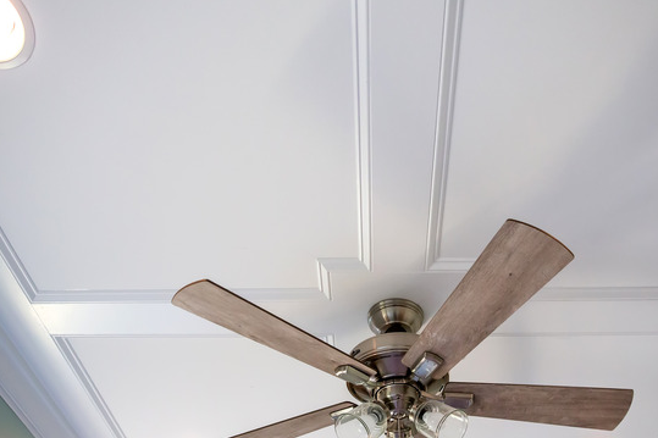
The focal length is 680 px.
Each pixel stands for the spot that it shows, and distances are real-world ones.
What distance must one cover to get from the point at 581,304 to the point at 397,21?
35.1 inches

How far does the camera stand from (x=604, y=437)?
211cm

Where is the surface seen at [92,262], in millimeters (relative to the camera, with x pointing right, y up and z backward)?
(-567, -108, -1693)

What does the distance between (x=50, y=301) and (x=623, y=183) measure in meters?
1.40

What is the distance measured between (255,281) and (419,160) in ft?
1.78

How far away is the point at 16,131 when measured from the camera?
145 cm

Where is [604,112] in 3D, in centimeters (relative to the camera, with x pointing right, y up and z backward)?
(54, 21, -132)

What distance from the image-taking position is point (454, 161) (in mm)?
1421

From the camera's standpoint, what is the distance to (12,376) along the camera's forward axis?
6.43 ft

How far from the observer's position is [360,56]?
1272 mm

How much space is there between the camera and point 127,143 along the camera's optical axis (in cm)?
145

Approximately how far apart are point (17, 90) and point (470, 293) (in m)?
0.94

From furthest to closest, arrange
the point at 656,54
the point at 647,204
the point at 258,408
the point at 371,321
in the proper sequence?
the point at 258,408 > the point at 371,321 > the point at 647,204 > the point at 656,54

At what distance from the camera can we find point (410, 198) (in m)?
1.48

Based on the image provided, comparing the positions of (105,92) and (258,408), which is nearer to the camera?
(105,92)

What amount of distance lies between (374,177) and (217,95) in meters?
0.36

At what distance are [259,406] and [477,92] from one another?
1200mm

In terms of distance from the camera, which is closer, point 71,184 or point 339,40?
point 339,40

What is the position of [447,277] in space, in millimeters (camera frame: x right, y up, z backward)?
(287, -142, -1632)

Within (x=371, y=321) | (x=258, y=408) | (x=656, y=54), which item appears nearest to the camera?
(x=656, y=54)

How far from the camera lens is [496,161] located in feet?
4.65

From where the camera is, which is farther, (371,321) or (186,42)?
(371,321)

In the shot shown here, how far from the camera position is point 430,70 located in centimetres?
128
